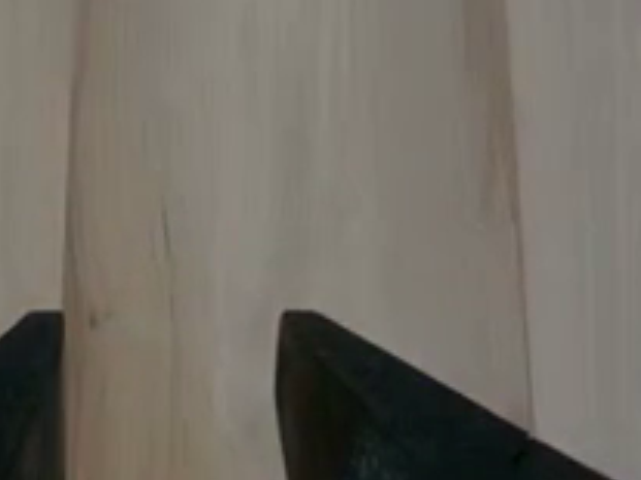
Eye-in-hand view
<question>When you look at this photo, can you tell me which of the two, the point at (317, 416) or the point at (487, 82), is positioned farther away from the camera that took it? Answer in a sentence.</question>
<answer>The more distant is the point at (487, 82).</answer>
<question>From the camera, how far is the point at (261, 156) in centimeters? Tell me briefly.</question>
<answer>Around 31.9 centimetres.</answer>
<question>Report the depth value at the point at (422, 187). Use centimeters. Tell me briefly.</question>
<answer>Roughly 32.3 centimetres from the viewpoint.</answer>
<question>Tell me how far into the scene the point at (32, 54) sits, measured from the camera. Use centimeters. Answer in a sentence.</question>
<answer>The point at (32, 54) sits about 31.6 centimetres away.</answer>
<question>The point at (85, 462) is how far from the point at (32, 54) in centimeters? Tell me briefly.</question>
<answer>13.2 centimetres or so.</answer>
